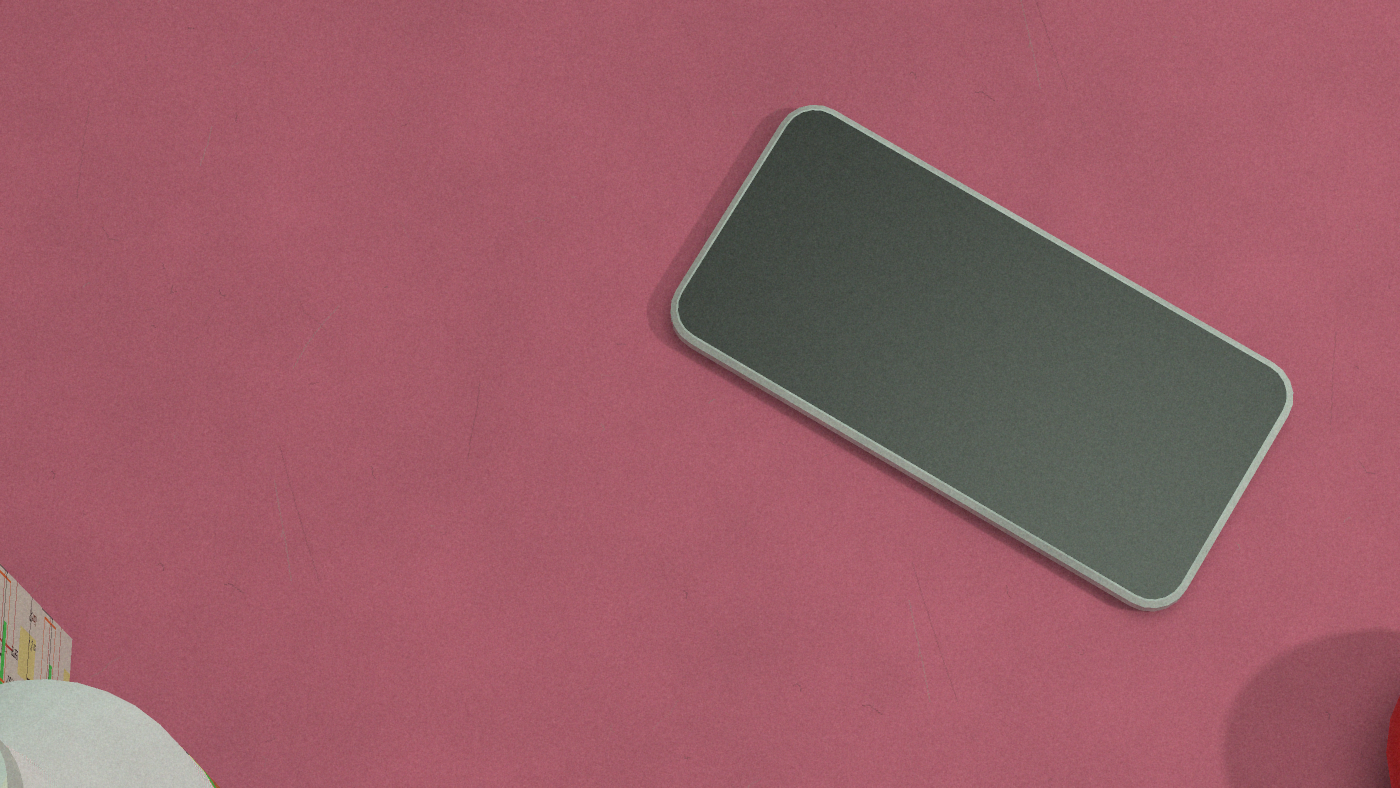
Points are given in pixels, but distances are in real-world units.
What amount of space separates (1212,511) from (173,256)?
0.924 ft

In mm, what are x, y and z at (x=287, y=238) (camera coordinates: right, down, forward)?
(-110, -41, 1027)

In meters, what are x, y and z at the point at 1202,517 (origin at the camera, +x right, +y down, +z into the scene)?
(0.130, 0.032, 1.000)

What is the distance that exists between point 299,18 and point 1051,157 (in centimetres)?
20.5

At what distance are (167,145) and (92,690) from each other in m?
0.258

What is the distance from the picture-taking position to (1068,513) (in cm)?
100.0

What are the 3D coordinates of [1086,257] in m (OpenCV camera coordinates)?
(0.102, -0.036, 1.017)

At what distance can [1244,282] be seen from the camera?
1023 millimetres

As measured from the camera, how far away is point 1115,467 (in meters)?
1.003

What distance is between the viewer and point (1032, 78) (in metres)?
1.036

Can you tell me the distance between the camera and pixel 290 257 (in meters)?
1.025

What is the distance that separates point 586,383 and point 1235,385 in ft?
0.557

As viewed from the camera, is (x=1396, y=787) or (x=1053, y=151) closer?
(x=1396, y=787)

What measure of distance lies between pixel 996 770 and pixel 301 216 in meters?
0.235

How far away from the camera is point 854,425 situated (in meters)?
1.006

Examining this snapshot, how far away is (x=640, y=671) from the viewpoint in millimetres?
999

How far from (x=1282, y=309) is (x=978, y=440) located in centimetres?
9.0

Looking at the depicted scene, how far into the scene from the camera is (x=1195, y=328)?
3.318 feet

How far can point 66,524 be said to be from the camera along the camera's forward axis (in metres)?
1.009
